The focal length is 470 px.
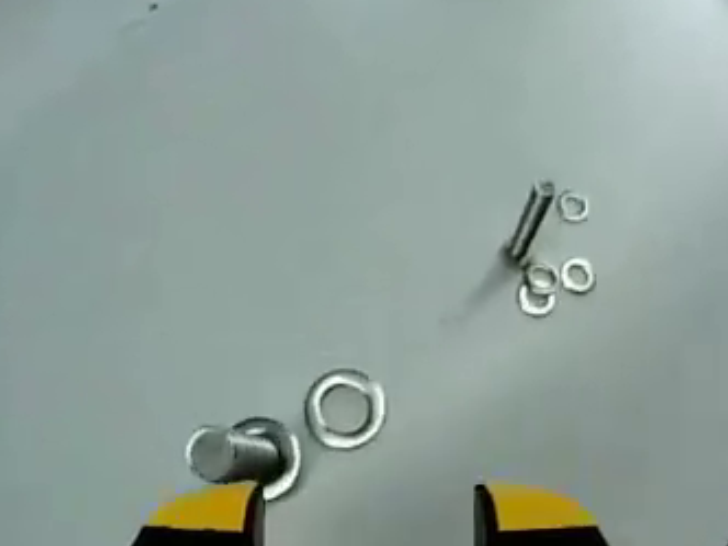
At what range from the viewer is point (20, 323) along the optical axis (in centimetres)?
23.4

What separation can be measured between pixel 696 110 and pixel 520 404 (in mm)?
263

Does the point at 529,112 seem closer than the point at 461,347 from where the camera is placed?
No

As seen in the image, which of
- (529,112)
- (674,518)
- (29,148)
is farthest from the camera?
(29,148)

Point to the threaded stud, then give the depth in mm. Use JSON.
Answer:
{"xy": [240, 452], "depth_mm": 142}

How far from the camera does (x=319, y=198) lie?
0.822ft

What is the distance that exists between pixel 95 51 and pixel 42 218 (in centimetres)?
18.9

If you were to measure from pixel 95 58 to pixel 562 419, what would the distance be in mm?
453

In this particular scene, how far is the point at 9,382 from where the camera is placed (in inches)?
8.56

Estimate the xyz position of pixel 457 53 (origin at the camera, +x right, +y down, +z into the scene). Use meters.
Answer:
(0.065, -0.153, 0.295)

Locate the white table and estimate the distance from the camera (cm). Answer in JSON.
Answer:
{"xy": [180, 97], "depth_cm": 29.8}

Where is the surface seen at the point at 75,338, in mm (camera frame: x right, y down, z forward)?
(-165, 37, 227)

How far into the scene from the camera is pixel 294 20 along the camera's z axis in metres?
0.325

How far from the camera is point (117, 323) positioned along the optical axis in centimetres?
22.9

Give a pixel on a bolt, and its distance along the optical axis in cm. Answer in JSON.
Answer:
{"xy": [531, 220], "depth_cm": 18.9}

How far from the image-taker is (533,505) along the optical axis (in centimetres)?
8.9

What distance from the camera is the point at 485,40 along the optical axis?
300 millimetres

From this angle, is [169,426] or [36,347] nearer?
[169,426]

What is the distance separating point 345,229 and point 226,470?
0.140 meters

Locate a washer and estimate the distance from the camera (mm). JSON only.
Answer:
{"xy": [343, 411], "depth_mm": 203}

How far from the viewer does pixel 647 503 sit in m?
0.170
